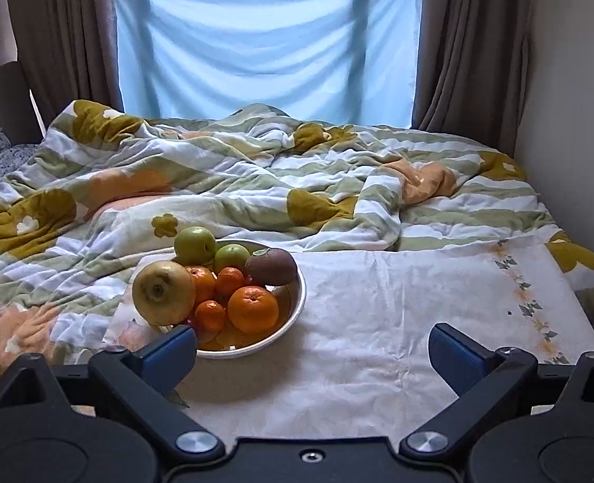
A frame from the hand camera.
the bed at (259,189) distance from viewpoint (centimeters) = 98.5
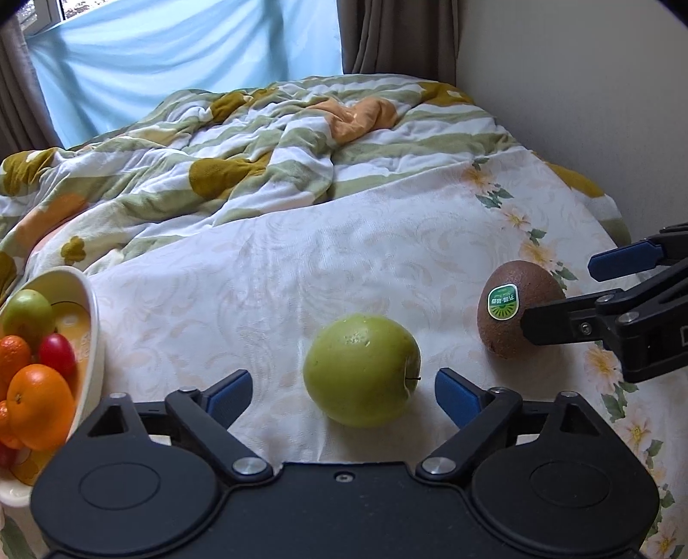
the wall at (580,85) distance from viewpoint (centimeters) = 48.0
